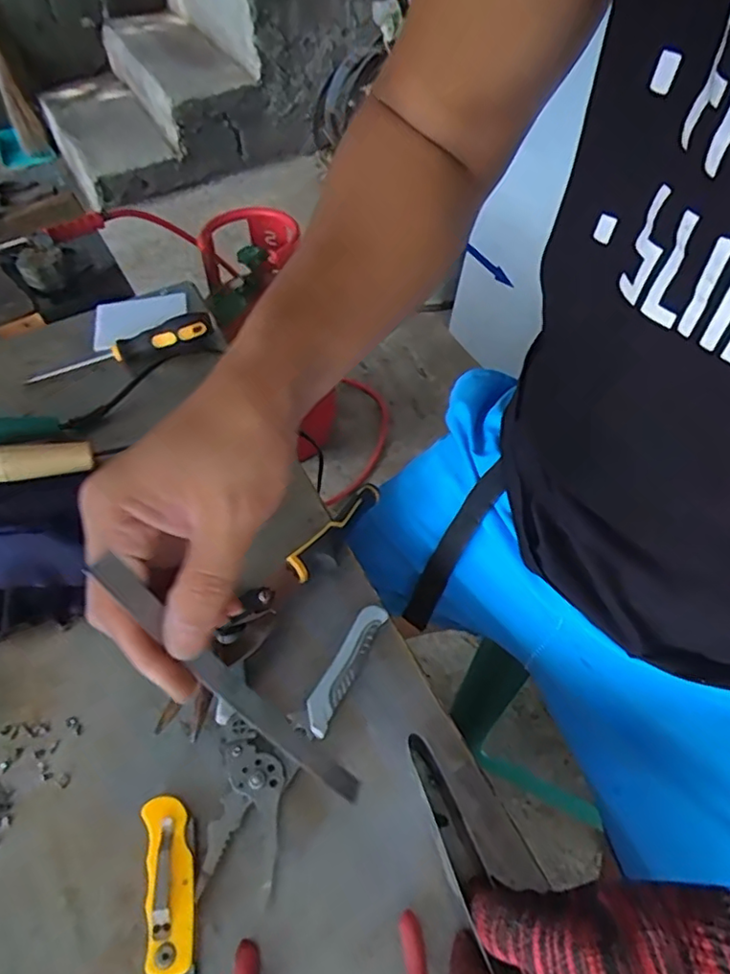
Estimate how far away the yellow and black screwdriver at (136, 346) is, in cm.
61.6
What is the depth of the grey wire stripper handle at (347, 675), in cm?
41.9
